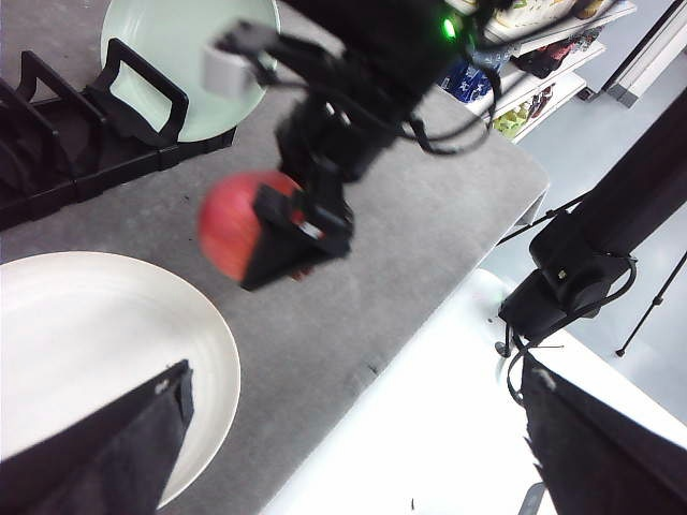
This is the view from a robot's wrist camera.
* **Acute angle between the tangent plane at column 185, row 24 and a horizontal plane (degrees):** 60
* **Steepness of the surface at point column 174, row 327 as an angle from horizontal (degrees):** 22
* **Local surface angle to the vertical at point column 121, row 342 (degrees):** 88
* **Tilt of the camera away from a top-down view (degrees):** 47
